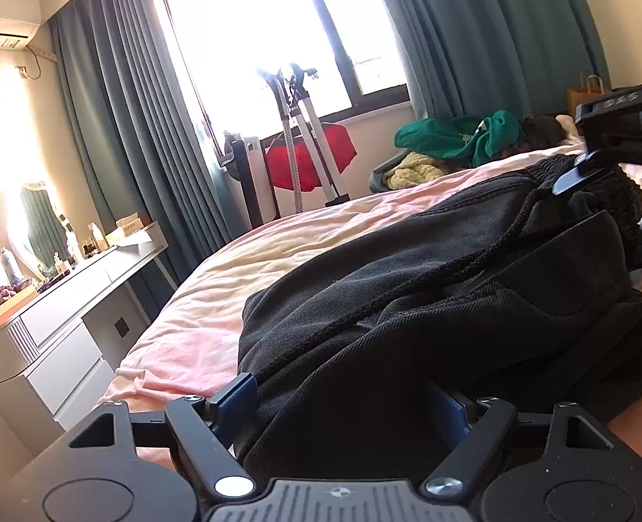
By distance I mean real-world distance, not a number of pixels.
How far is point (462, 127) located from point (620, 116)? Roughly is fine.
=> Around 166 centimetres.
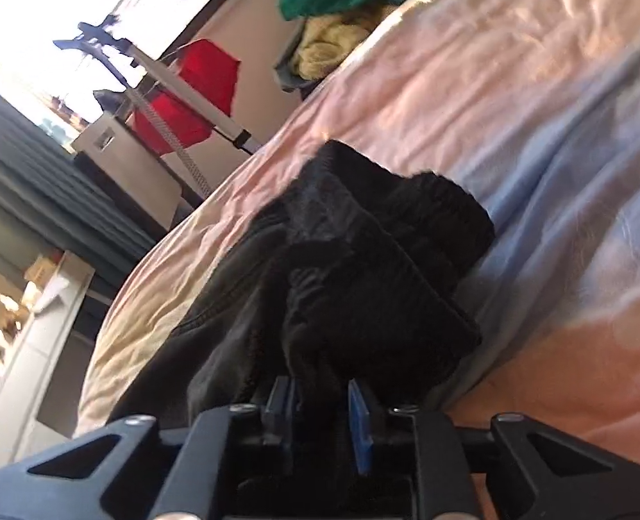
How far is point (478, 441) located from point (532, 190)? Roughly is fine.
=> Around 24 centimetres.
